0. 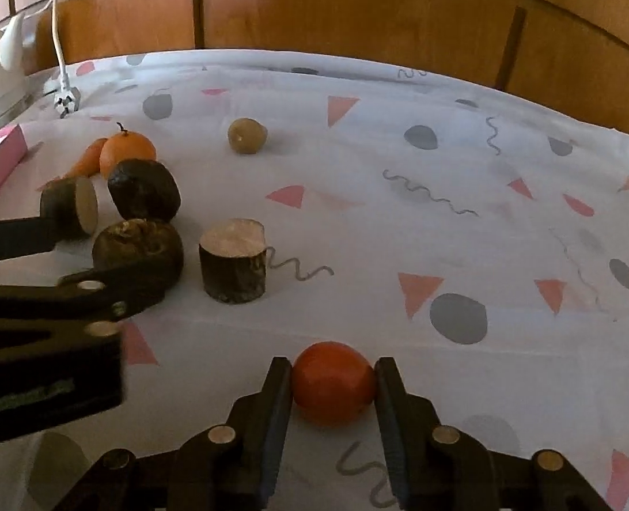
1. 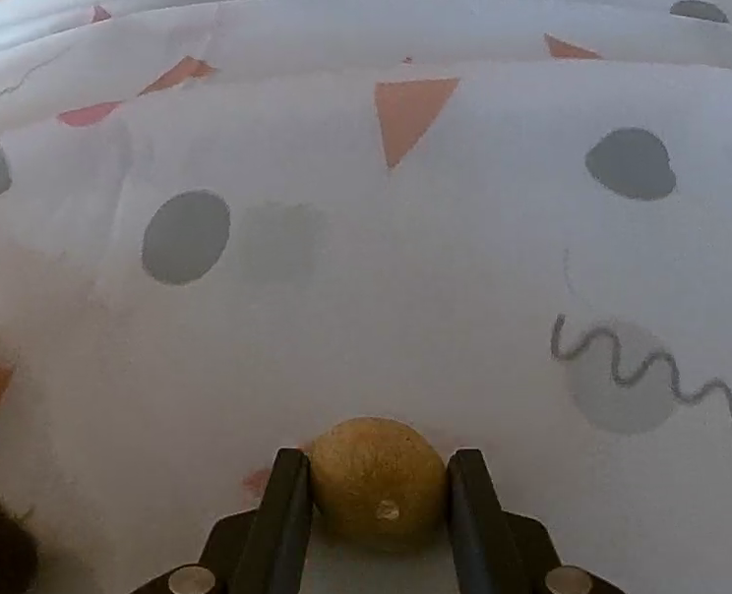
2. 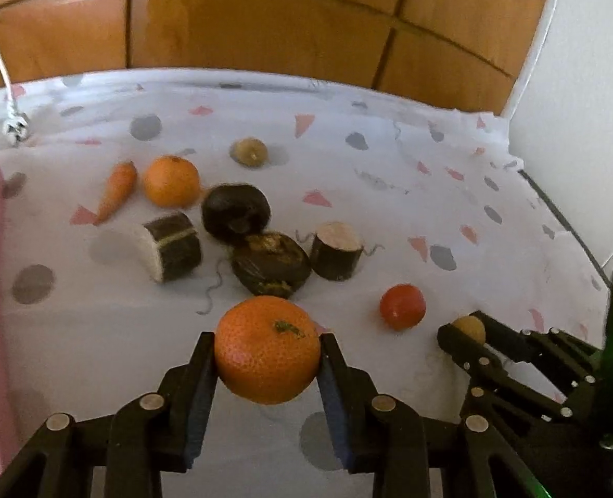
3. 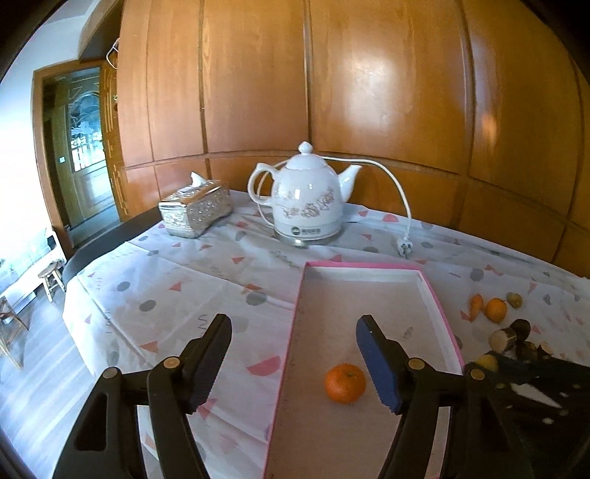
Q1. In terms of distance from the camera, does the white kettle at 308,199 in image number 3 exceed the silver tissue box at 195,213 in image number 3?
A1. Nope.

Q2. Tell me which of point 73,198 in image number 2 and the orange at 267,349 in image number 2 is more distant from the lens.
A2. Seen from the camera, of point 73,198 in image number 2 and the orange at 267,349 in image number 2 the further one is point 73,198 in image number 2.

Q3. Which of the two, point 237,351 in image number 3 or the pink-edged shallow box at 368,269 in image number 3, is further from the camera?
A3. Between point 237,351 in image number 3 and the pink-edged shallow box at 368,269 in image number 3, the one lying at greater depth is the pink-edged shallow box at 368,269 in image number 3.

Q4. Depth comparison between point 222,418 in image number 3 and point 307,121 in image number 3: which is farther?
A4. As for point 222,418 in image number 3 and point 307,121 in image number 3, the farther away is point 307,121 in image number 3.

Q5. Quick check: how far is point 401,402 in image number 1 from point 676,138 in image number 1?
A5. Taking depth into account, point 401,402 in image number 1 and point 676,138 in image number 1 are 12.3 cm apart.

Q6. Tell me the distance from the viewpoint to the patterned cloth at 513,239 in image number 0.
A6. From the lens, the patterned cloth at 513,239 in image number 0 is about 20.1 cm away.

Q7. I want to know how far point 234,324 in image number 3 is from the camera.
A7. The camera is separated from point 234,324 in image number 3 by 28.1 cm.

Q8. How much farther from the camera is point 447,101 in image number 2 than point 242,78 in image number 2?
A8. Point 447,101 in image number 2 is farther from the camera than point 242,78 in image number 2 by 15.8 cm.

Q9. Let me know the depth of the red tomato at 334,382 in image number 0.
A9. The picture puts the red tomato at 334,382 in image number 0 at a depth of 10.7 cm.

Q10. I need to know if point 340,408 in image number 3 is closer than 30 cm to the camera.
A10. Yep.

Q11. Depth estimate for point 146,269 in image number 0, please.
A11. Seen from the camera, point 146,269 in image number 0 lies at a depth of 12.2 cm.

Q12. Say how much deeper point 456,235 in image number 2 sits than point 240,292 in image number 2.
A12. The depth of point 456,235 in image number 2 exceeds that of point 240,292 in image number 2 by 11.2 cm.

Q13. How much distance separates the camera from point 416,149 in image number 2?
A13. The scene depth at point 416,149 in image number 2 is 39.3 cm.

